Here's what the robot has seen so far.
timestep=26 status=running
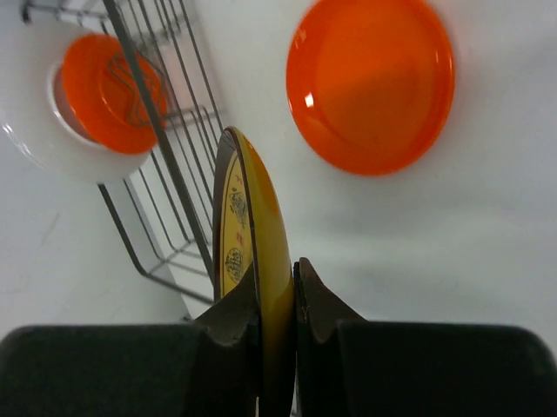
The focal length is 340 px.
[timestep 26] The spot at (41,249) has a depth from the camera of 70.4 cm.
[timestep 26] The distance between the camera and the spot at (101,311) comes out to 78.8 cm.
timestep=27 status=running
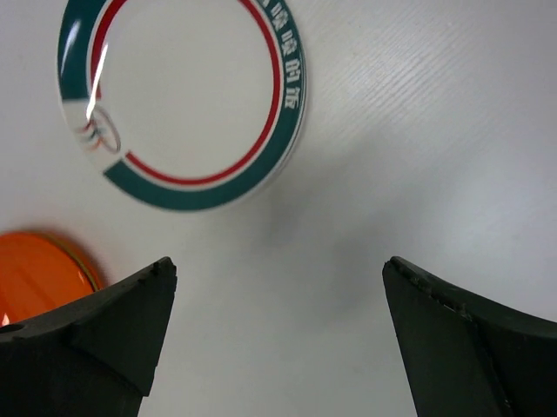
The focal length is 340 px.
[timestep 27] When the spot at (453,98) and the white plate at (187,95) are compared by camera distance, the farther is the white plate at (187,95).
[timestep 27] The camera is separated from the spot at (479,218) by 25.6 cm.
